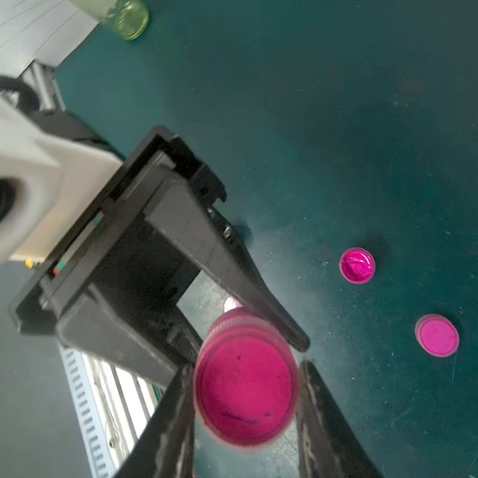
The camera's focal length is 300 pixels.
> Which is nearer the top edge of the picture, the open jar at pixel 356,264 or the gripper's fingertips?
the open jar at pixel 356,264
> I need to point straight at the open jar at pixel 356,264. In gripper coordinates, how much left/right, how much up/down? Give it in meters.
0.115 meters right and 0.089 meters down
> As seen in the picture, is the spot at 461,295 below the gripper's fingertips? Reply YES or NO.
NO
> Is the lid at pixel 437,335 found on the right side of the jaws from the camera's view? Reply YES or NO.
YES
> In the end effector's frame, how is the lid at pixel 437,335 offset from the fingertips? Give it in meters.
0.182 meters right, 0.131 meters down and 0.137 meters forward
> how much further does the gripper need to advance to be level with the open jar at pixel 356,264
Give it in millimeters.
about 181 millimeters
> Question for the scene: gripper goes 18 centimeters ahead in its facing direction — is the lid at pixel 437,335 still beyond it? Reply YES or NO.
NO
